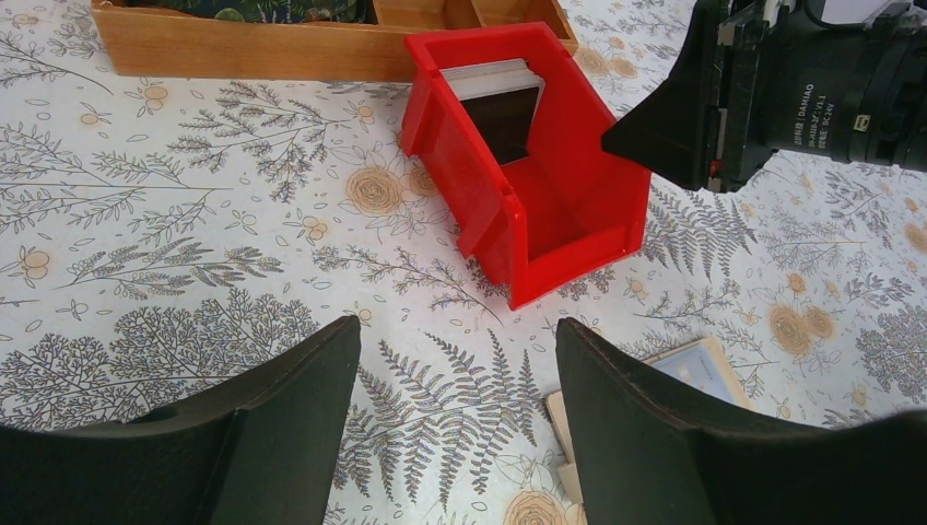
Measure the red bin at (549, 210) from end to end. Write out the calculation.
True size ≈ 18.4 cm
Endpoints: (453, 31), (588, 271)
Apparent size = √((588 - 453)² + (271 - 31)²) = 275 px
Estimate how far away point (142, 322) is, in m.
0.252
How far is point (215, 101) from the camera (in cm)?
32.4
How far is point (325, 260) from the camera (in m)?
0.299
